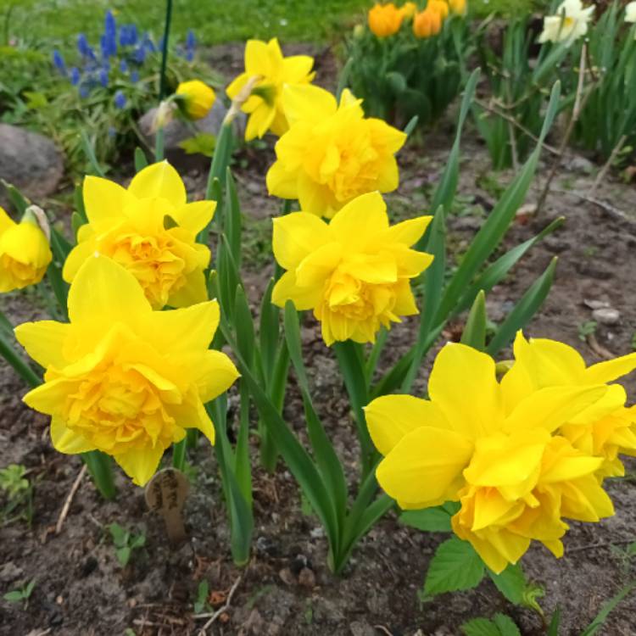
camera-nearest of the broad green leaf blade at x=495, y=223 and the grey rock at x=187, y=132 ... broad green leaf blade
camera-nearest of the serrated green leaf at x=454, y=568 and the green flower stem at x=101, y=472 ... serrated green leaf
camera-nearest of the point at x=583, y=147 and the wooden plant label at x=169, y=500 ... wooden plant label at x=169, y=500
camera-nearest of the point at x=64, y=139 and the point at x=457, y=451 ... point at x=457, y=451
distance from the grey rock at x=187, y=132 to the serrated green leaf at x=454, y=568 (cm) ... 88.9
